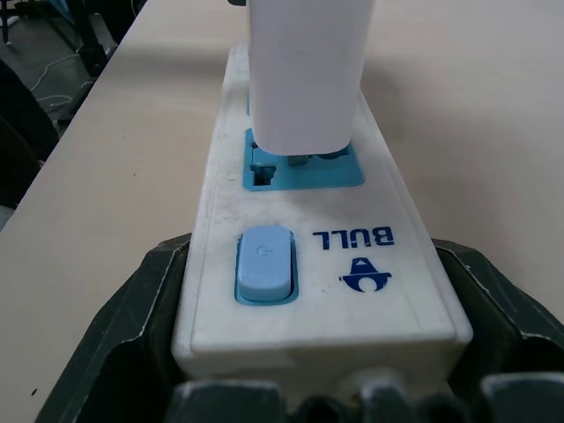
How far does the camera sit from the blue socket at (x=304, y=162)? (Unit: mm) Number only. 97
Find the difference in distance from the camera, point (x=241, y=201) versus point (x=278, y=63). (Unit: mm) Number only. 22
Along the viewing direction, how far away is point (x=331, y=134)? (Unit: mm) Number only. 79
